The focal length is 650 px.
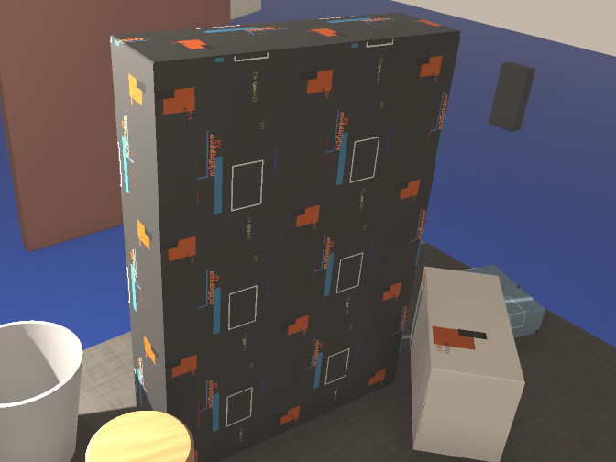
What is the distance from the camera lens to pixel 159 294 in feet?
1.185

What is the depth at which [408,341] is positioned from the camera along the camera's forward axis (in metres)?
0.590

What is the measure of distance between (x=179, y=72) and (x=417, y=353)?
1.042 feet

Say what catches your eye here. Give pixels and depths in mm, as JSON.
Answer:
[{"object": "box", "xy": [274, 213], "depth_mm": 378}, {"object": "cup", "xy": [18, 377], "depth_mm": 451}]

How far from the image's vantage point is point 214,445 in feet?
1.456

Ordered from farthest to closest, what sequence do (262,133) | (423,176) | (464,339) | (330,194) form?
(464,339) > (423,176) > (330,194) > (262,133)

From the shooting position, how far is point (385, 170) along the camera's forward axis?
417 millimetres

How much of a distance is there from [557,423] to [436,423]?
0.117 m

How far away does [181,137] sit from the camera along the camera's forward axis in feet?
1.051

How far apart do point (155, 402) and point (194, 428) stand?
3.1 cm

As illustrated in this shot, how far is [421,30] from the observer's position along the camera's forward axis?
39.2cm

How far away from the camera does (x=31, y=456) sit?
40.8 centimetres

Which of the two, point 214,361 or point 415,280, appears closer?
point 214,361

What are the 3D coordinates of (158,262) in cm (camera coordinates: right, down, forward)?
(-8.2, 1.7, 35.1)

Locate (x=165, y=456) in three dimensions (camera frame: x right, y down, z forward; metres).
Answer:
(-0.074, 0.117, 0.334)

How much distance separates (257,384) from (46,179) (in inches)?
63.76

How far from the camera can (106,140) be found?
6.377 ft

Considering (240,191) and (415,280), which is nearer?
(240,191)
